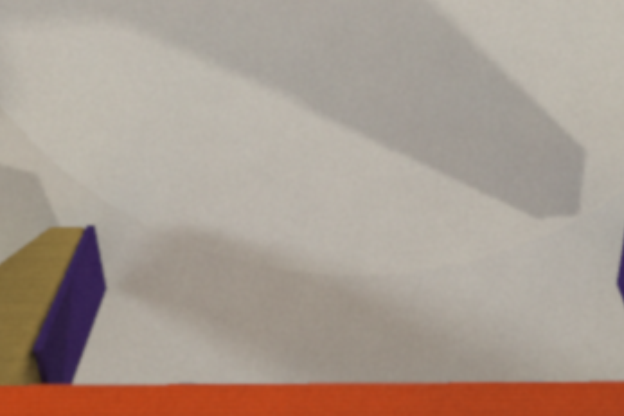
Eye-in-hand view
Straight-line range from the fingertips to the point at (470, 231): 2 cm.
